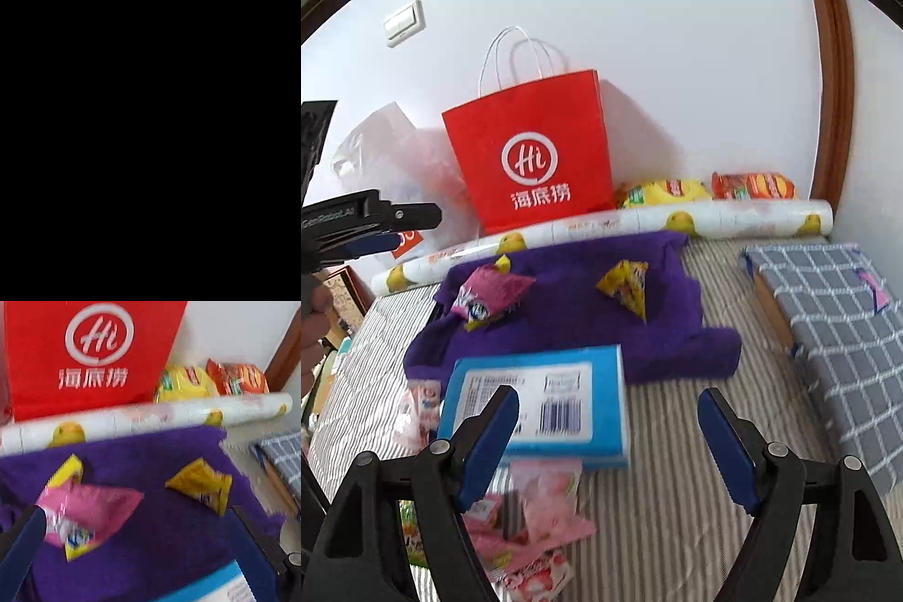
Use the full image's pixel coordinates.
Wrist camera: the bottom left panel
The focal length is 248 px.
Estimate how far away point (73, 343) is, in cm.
27.3
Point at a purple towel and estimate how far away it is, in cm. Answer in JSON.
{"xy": [159, 548], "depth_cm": 27.5}
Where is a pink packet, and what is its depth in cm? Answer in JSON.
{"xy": [95, 516], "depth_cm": 23.6}
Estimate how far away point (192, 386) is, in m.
0.459
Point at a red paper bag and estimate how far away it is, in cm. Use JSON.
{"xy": [95, 331], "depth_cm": 27.0}
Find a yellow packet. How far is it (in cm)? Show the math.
Location: (202, 486)
Opposite edges: (194, 498), (211, 466)
Apparent span = sqrt((211 - 194)^2 + (498 - 466)^2) = 36 px
True span ≈ 4.8 cm
Distance from the camera = focal length * true span / apparent span = 248 * 4.8 / 36 = 33.1 cm
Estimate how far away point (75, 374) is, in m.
0.311
